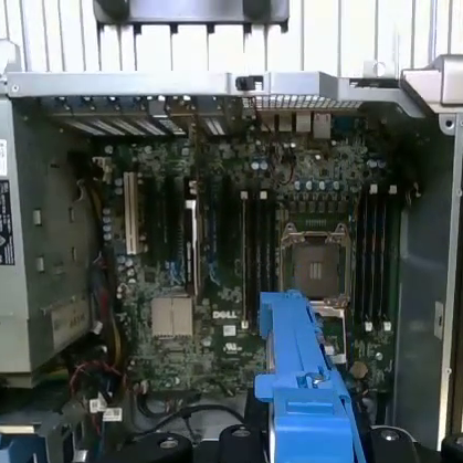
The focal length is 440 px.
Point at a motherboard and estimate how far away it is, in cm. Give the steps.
Pixel: (216, 221)
Edges: (112, 256), (397, 252)
Apparent size = √((397 - 112)² + (256 - 252)²) = 285 px
Actual size ≈ 31.5 cm
Distance from the camera = focal length × actual size / apparent size = 440 × 31.5 / 285 = 48.6 cm
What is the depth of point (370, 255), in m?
0.487
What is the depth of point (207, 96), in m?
0.320
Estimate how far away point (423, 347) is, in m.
0.413
